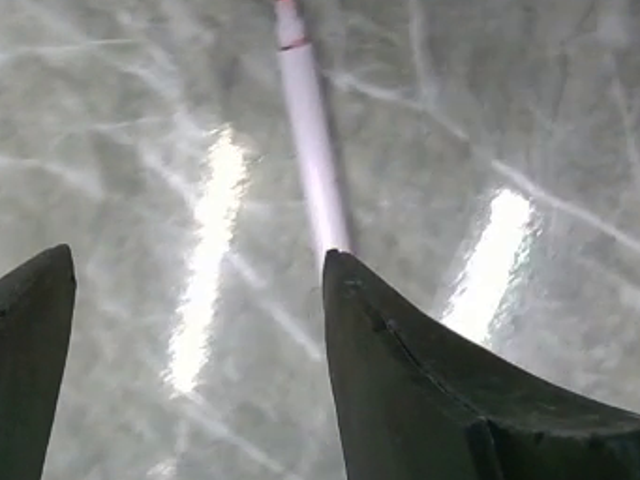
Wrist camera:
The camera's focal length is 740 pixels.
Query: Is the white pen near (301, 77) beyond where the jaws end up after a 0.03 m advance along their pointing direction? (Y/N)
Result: Y
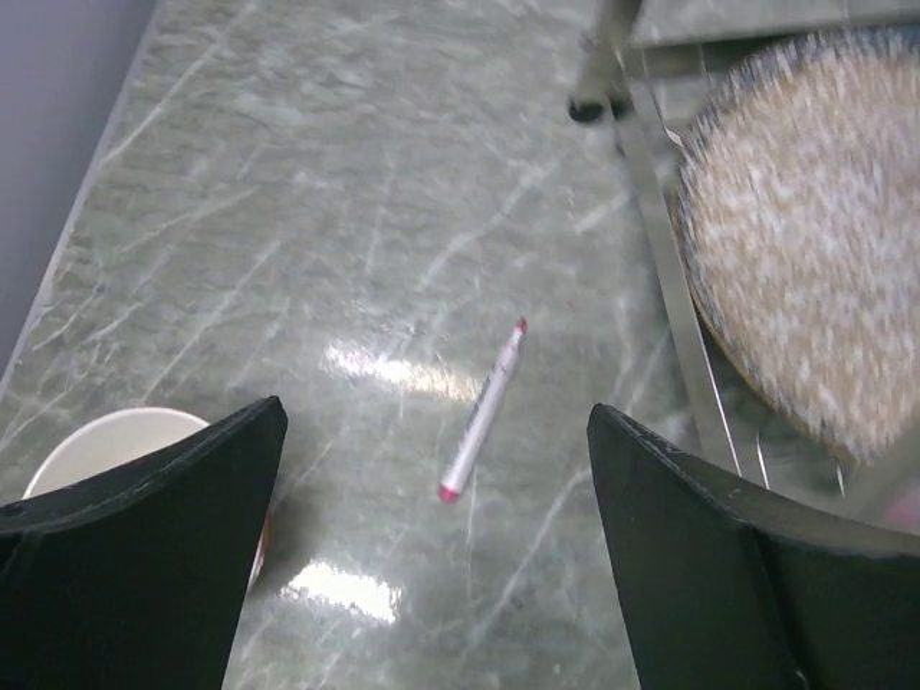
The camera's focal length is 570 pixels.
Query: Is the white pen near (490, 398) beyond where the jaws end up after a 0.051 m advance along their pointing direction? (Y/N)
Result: Y
